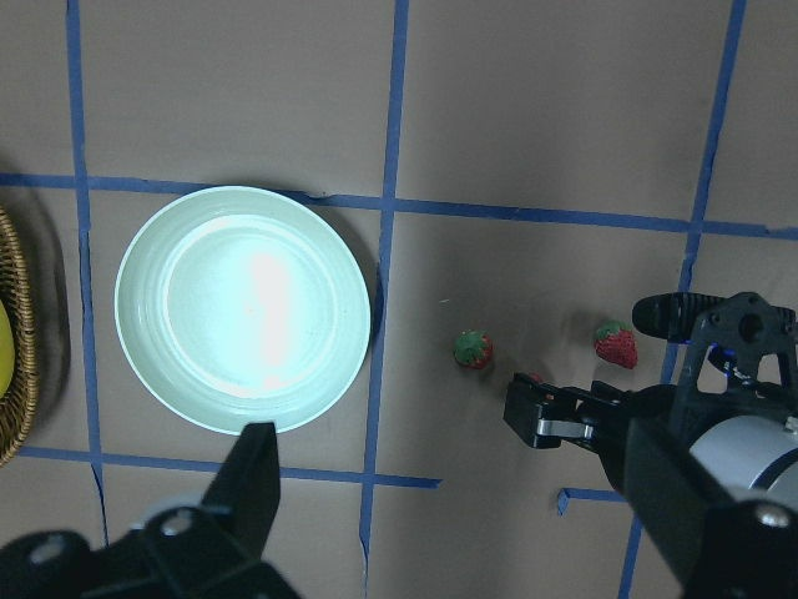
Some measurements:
To line the gripper up with the strawberry at [614, 342], it needs to move 137 millimetres right.
The axial distance from the jaws to the strawberry at [614, 342] is 280 millimetres.
